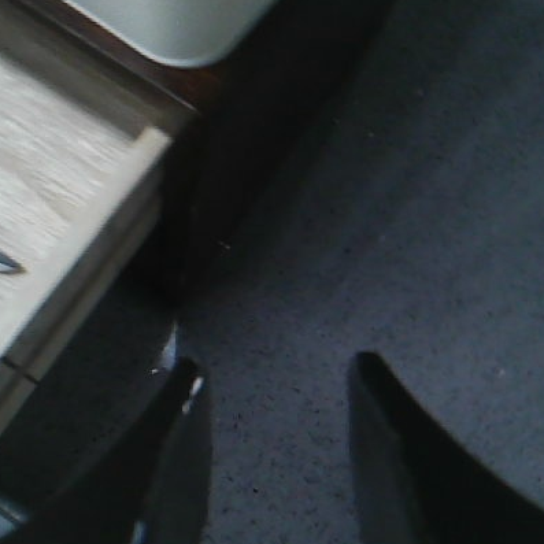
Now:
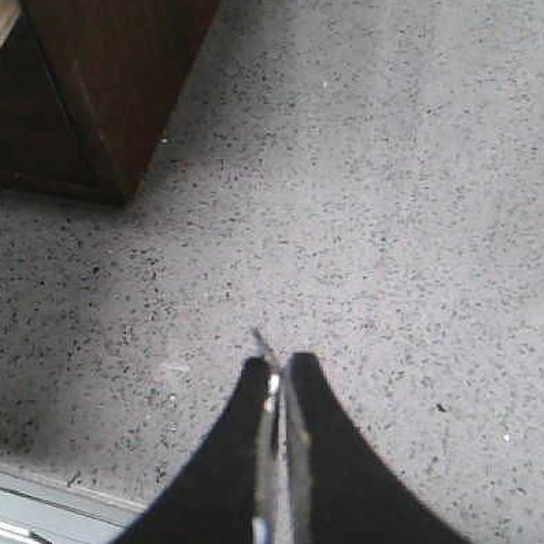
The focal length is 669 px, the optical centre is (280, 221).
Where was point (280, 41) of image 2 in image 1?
[359, 173]
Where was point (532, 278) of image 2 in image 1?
hidden
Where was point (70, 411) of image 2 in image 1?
hidden
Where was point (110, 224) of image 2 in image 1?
[158, 317]
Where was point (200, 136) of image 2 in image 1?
[259, 253]
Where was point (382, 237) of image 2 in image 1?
hidden
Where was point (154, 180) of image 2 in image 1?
[207, 285]
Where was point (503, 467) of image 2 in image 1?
out of view
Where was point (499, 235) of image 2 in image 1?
hidden
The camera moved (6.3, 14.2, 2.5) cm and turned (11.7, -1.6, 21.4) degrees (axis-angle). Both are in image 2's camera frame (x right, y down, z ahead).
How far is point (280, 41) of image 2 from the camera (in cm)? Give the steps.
Match in image 1: (359, 173)
Lens distortion: small
Corrected for the turn = (359, 173) rotated by (-11.7, 1.6, -21.4) degrees = (380, 278)
Parallax in y = 278 - 41 = 237 px
Pixels from centre = 278 - 221 = 57 px
Depth = (focal length * move down - pixels from centre * move ahead) / parallax = (669 * 14.2 - 57 * 2.5) / 237 = (9499.8 - 142.5) / 237 = 9357.3 / 237 = 39.5 cm
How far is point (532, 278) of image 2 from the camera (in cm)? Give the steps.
Match in image 1: hidden, so can't triangulate
Depth by eye: about 30.1 cm
